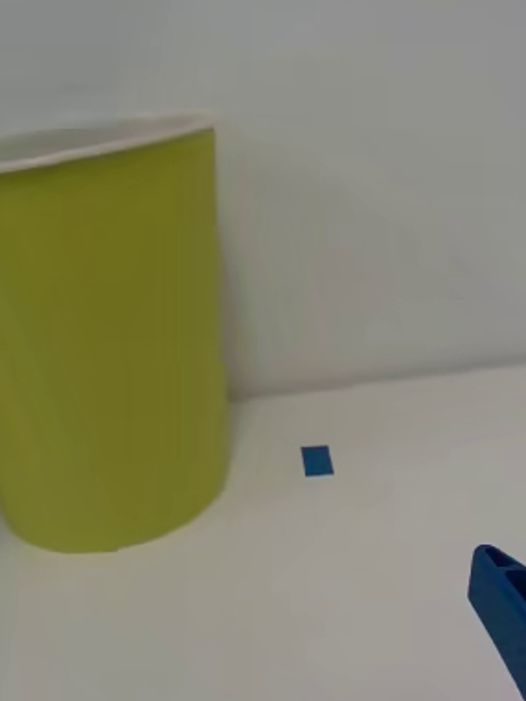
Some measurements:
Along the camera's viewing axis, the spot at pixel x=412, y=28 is 485 mm out.
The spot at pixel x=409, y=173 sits 529 mm from the camera.
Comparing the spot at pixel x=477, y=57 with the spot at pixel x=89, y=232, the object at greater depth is the spot at pixel x=477, y=57.
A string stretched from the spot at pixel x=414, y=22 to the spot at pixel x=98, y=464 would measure 348 mm.
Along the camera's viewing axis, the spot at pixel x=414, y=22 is 484 mm out.
